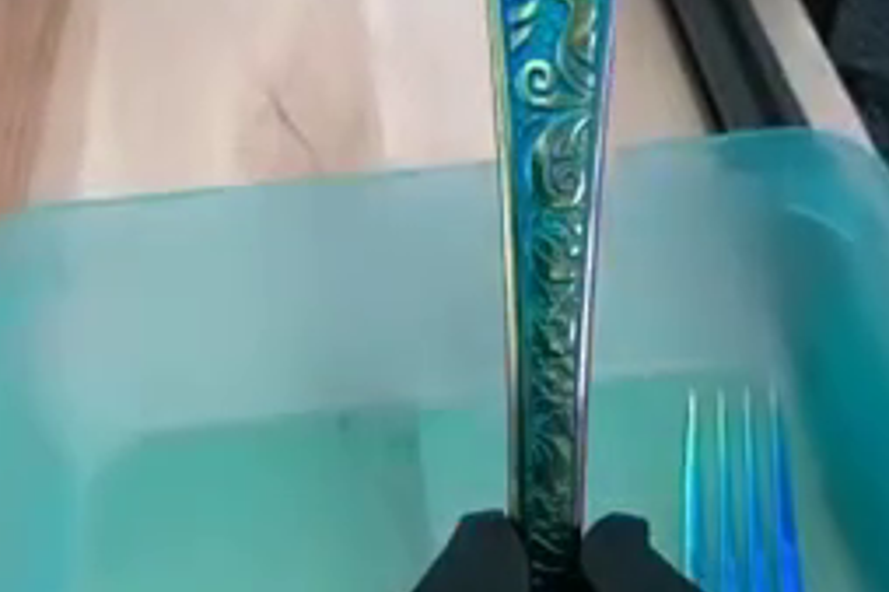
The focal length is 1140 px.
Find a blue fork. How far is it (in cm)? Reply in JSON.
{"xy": [743, 541], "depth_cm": 25.1}
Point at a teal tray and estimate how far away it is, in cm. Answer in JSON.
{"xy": [215, 453], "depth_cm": 27.3}
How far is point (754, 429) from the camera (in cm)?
26.9
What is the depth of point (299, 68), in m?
0.367
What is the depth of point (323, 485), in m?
0.269
